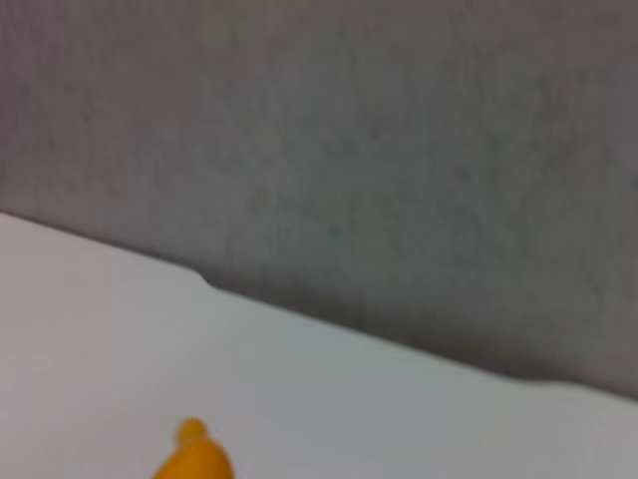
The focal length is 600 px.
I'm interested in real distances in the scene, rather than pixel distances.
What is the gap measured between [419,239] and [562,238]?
0.122m

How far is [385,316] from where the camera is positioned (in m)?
0.599

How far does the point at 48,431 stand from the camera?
0.411m

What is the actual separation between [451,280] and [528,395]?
118 millimetres

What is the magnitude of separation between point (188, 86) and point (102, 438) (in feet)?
1.145

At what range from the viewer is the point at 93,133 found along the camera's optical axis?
2.255 ft

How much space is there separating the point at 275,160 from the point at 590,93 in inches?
11.18

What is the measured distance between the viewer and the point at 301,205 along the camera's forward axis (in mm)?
597

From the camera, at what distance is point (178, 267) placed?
26.76 inches

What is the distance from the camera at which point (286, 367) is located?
50.8 cm

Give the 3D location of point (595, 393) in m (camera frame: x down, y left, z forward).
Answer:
(0.127, -0.225, 0.508)

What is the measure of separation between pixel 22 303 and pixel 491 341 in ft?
1.450

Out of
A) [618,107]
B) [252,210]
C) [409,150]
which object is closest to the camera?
[618,107]

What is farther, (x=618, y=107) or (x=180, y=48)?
(x=180, y=48)

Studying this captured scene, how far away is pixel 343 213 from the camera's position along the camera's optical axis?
1.898 feet

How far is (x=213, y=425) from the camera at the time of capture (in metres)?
0.431

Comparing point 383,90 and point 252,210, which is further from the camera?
point 252,210

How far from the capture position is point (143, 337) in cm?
53.7

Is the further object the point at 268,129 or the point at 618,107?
the point at 268,129

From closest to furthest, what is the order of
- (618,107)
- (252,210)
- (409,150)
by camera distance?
(618,107) < (409,150) < (252,210)

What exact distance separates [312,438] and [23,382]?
0.224 metres

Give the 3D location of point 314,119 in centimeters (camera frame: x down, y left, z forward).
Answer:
(-11.2, 1.0, 55.7)

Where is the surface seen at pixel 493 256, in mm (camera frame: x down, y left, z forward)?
(14, -147, 528)
